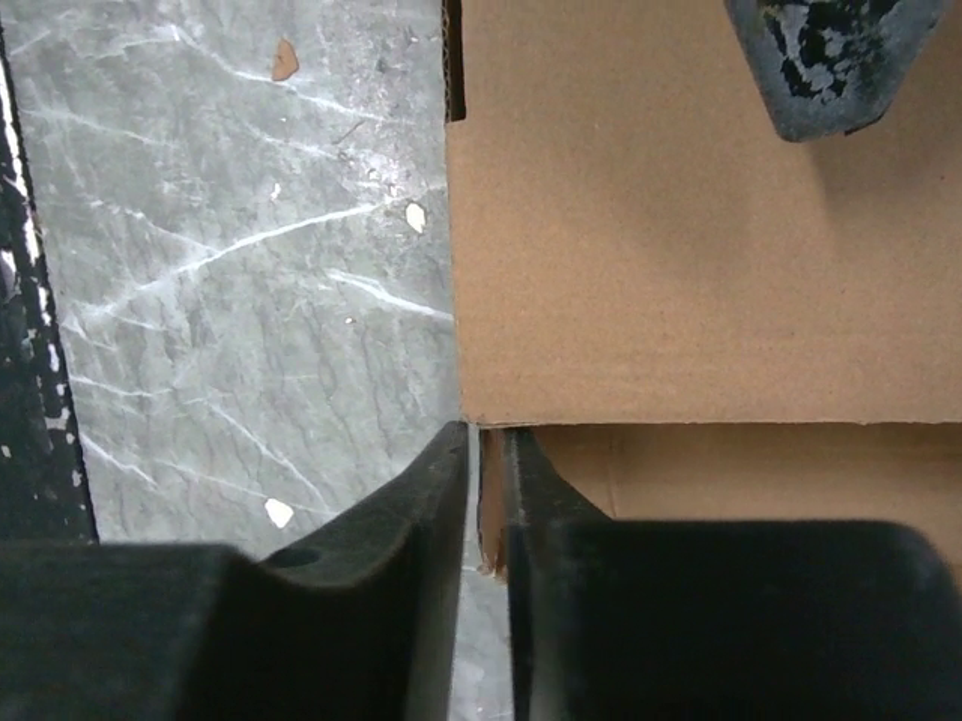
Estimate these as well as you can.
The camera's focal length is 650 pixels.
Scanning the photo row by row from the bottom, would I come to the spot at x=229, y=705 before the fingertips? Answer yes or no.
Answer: Yes.
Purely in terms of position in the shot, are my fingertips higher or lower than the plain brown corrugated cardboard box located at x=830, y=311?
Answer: Lower.
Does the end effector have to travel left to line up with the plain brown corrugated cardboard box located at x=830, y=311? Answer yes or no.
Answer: No.
